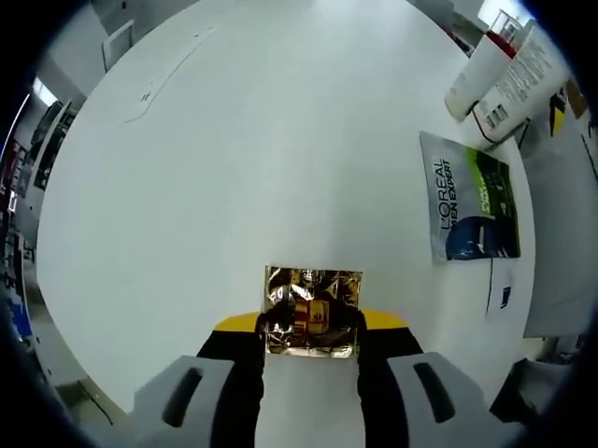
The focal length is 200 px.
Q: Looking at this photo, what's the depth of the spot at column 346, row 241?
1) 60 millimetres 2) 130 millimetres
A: 2
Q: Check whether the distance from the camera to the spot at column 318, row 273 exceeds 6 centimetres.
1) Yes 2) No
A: 1
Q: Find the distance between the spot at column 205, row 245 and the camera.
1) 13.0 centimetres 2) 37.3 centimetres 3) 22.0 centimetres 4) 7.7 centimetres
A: 1
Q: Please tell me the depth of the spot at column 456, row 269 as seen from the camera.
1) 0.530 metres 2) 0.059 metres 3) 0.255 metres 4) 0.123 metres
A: 4
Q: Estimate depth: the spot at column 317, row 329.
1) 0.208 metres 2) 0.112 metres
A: 2
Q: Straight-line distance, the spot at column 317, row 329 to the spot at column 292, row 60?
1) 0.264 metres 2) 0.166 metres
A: 1
